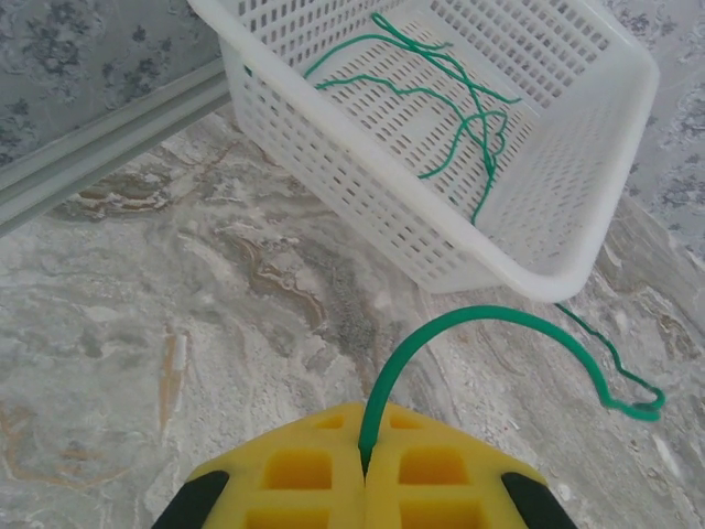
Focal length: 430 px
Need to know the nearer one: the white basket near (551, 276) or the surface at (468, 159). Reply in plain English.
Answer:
That's the white basket near (551, 276).
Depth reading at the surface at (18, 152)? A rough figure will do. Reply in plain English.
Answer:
28 cm or so.
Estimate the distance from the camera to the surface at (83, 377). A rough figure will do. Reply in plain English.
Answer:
Close to 21 cm.
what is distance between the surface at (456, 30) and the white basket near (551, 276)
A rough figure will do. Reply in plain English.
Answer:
They're about 34 cm apart.
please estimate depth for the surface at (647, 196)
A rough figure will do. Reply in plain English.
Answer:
I'd say 49 cm.
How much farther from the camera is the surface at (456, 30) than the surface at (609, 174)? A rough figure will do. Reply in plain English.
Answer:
Close to 17 cm.
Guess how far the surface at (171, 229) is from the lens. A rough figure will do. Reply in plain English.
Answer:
The camera is 26 cm from the surface at (171, 229).
